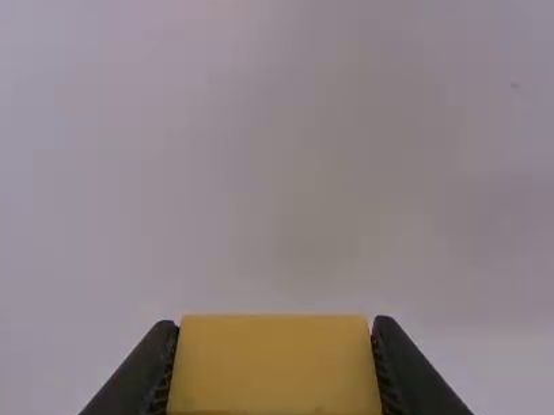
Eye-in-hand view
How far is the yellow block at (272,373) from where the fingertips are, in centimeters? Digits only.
1.4
